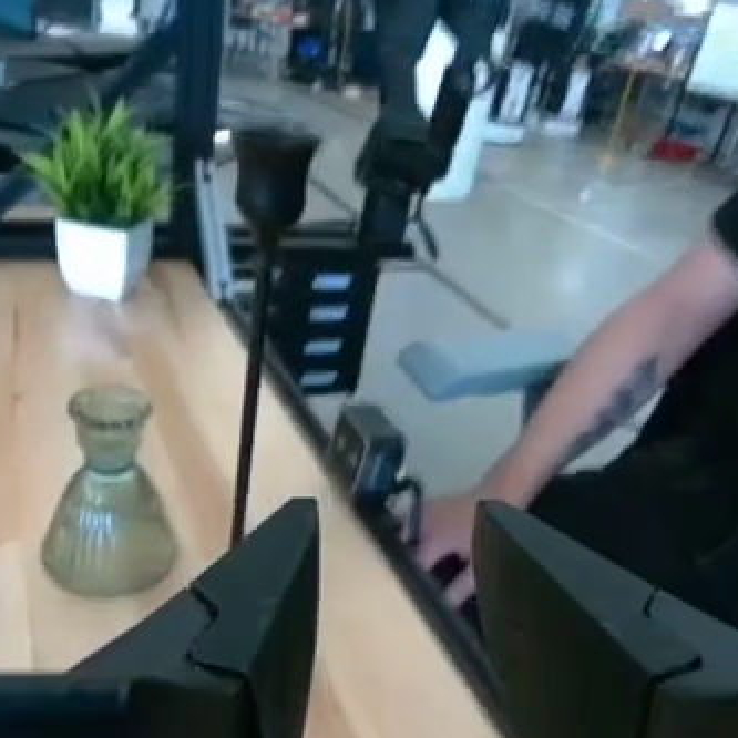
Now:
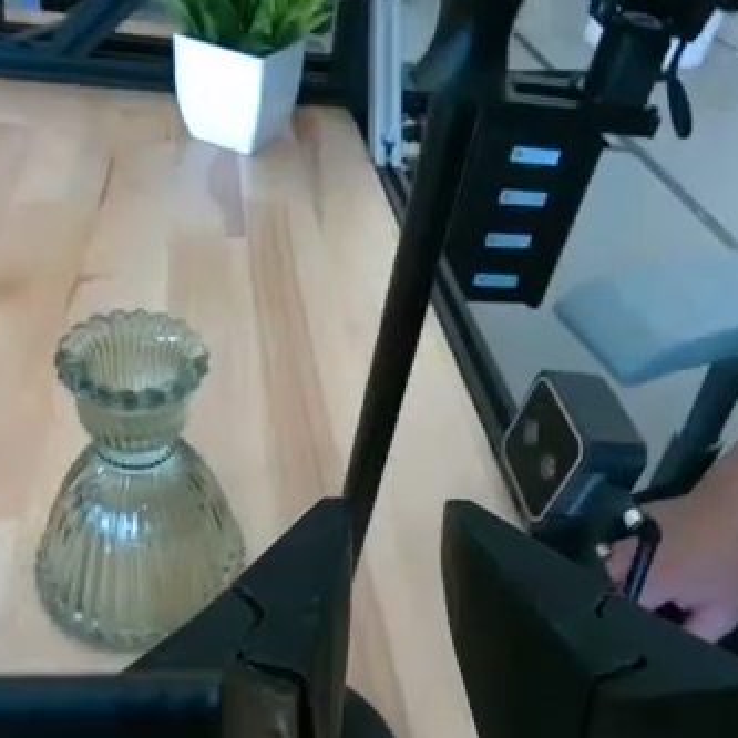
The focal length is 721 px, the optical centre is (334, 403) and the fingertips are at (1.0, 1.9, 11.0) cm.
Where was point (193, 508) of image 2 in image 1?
[146, 507]
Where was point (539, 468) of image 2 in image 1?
[348, 462]
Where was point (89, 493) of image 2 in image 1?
[81, 497]
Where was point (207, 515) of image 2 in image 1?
[154, 512]
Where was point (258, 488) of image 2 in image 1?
[177, 506]
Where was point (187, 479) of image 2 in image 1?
[141, 488]
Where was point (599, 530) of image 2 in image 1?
[387, 492]
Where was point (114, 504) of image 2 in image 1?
[97, 504]
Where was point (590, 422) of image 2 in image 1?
[371, 428]
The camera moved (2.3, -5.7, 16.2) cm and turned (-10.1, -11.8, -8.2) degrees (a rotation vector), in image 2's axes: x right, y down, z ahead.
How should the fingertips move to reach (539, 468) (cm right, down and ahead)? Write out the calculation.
Match in image 1: (348, 462)
Lens distortion: small
Without the rotation = (348, 462) rotated by (10.1, 11.8, 8.2) degrees = (500, 347)
Disparity in y = 347 - 468 = -121 px
Pixels from centre = 347 - 403 = -56 px
Depth = (focal length · move down - pixels from centre · move ahead) / disparity = (721 · (-5.7) - (-56) · 16.2) / (-121) = (-4109.7 - (-907.2)) / (-121) = -3202.5 / (-121) = 26.5 cm
Right of the camera = (x - centre x) · depth / focal length = (539 - 334) · 26.5 / 721 = 7.5 cm
Down from the camera = (y - centre y) · depth / focal length = (468 - 403) · 26.5 / 721 = 2.4 cm
From the fingertips = (right, down, depth) - fingertips = (7.5, 2.4, 26.5) - (1.0, 1.9, 11.0) = (6.5, 0.5, 15.5) cm
Would closing now pinch that exact spot? no
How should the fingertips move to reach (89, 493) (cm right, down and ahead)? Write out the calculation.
Match in image 1: (81, 497)
Lens distortion: small
Without the rotation = (81, 497) rotated by (10.1, 11.8, 8.2) degrees = (238, 343)
Disparity in y = 343 - 493 = -150 px
Pixels from centre = 343 - 403 = -60 px
Depth = (focal length · move down - pixels from centre · move ahead) / disparity = (721 · (-5.7) - (-60) · 16.2) / (-150) = (-4109.7 - (-972)) / (-150) = -3137.7 / (-150) = 20.9 cm
Right of the camera = (x - centre x) · depth / focal length = (89 - 334) · 20.9 / 721 = -7.1 cm
Down from the camera = (y - centre y) · depth / focal length = (493 - 403) · 20.9 / 721 = 2.6 cm
From the fingertips = (right, down, depth) - fingertips = (-7.1, 2.6, 20.9) - (1.0, 1.9, 11.0) = (-8.1, 0.7, 9.9) cm
Would closing now pinch that exact spot? no
